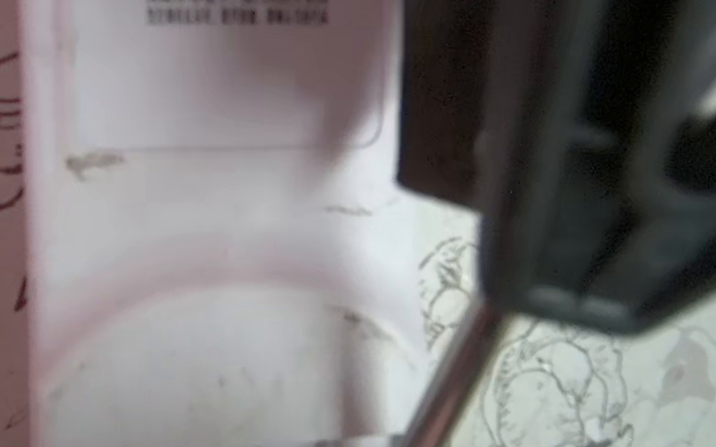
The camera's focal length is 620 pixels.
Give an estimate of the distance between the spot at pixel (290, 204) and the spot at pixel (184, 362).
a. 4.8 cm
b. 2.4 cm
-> b. 2.4 cm
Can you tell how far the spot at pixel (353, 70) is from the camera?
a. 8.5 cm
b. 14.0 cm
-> a. 8.5 cm
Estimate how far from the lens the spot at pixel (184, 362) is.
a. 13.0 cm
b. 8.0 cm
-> b. 8.0 cm
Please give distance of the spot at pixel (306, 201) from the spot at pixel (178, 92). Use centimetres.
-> 2.2 cm.
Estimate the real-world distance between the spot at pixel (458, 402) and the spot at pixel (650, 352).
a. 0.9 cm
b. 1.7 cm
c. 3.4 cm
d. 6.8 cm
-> d. 6.8 cm
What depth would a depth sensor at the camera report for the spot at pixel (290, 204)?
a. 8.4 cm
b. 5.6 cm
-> a. 8.4 cm
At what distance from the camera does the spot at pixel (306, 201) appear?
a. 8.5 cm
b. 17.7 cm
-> a. 8.5 cm
